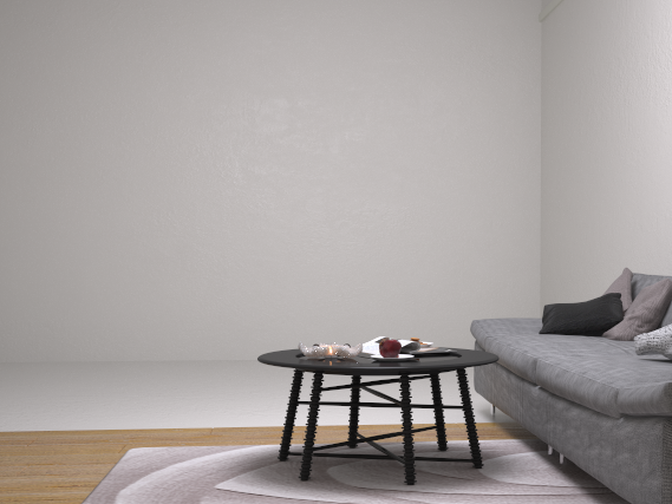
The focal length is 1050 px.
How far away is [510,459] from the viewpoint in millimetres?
4170

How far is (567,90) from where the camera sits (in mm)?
8085

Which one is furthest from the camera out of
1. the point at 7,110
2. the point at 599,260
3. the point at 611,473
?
the point at 7,110

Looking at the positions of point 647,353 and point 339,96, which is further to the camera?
point 339,96

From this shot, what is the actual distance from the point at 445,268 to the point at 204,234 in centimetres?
204

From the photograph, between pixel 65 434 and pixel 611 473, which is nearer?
pixel 611 473

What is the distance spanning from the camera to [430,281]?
892cm

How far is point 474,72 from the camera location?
895 centimetres

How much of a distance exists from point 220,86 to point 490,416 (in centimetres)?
441

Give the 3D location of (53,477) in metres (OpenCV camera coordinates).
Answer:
(-1.05, 0.84, 4.03)

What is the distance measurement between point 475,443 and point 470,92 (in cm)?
542

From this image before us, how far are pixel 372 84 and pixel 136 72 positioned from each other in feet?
6.38

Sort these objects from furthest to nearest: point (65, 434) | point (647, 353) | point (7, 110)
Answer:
1. point (7, 110)
2. point (65, 434)
3. point (647, 353)

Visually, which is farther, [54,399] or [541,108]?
[541,108]

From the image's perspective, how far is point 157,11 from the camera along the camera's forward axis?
29.1 ft

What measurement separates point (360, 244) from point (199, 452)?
15.2 feet

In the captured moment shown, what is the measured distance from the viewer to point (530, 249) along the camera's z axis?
29.4ft

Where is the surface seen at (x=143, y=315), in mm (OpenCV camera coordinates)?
(-1571, 526, 8830)

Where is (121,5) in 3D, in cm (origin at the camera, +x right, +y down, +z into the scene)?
(-175, -203, 885)

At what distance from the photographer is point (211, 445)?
467 cm

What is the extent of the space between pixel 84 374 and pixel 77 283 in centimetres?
125

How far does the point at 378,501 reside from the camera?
3.49 metres

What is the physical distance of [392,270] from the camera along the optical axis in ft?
29.2
